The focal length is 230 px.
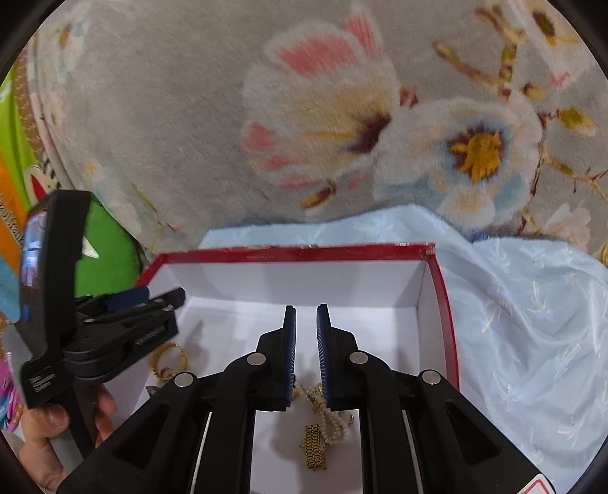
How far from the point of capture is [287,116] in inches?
8.12

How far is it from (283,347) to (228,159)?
0.817 feet

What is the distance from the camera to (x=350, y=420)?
0.164 m

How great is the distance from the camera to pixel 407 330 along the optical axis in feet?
0.703

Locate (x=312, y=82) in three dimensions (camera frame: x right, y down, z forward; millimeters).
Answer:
(6, -158, 173)

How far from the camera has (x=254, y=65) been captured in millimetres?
165

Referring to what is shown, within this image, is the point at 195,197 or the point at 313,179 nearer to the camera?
the point at 313,179

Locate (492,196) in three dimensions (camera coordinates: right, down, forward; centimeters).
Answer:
(22.2, -7.0, 20.8)

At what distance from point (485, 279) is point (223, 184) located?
0.336 meters

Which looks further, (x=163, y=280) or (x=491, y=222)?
(x=163, y=280)

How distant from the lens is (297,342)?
0.776 ft

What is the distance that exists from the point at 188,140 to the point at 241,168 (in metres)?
0.082

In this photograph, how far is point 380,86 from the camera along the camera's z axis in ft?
0.537

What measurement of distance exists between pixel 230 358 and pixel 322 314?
181 mm

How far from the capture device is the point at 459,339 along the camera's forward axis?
0.586ft

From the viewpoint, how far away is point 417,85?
0.499 ft

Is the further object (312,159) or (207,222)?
(207,222)
